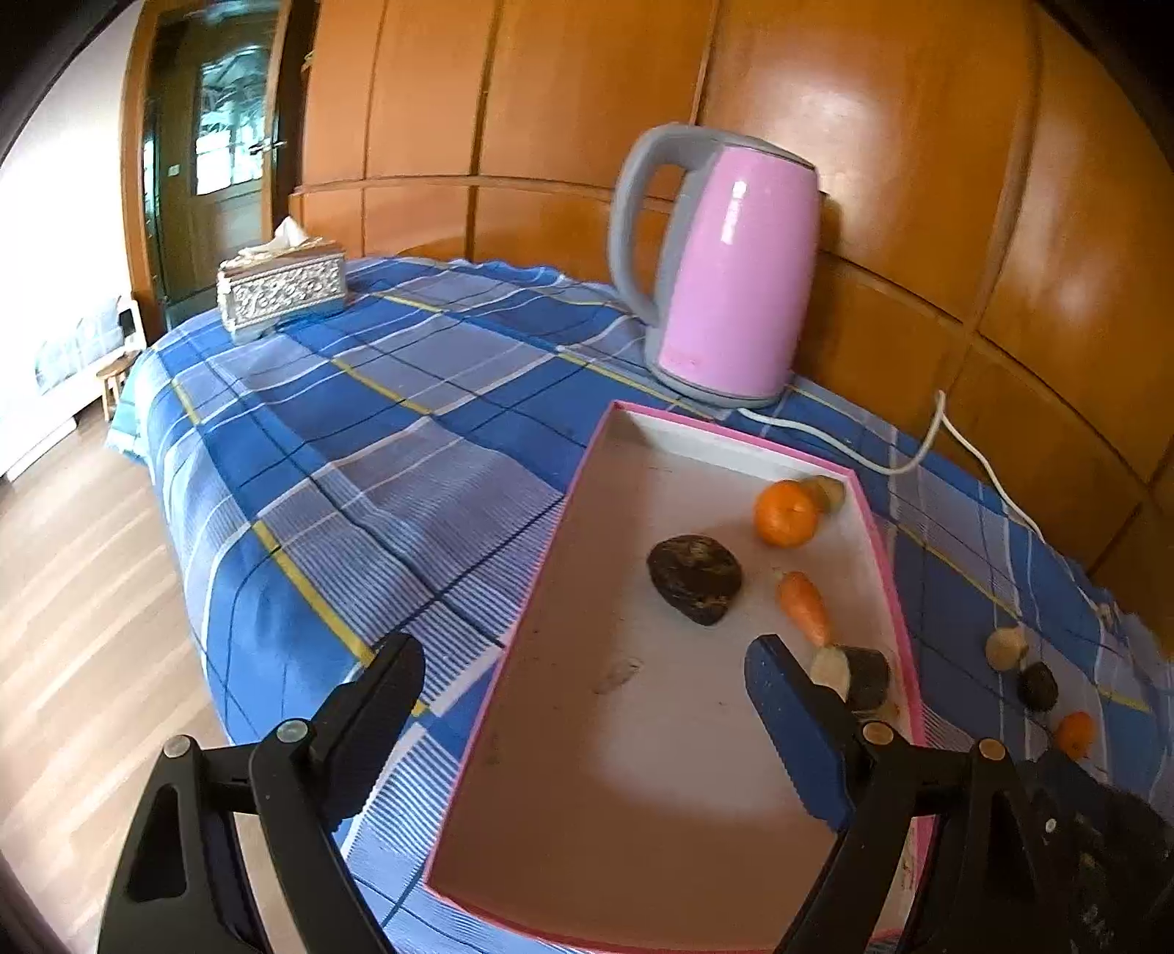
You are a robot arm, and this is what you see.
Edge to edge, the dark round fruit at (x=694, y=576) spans 1.9 inches.
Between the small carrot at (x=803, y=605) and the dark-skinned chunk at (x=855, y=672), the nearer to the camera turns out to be the dark-skinned chunk.
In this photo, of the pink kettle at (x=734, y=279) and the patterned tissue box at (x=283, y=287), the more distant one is the patterned tissue box.
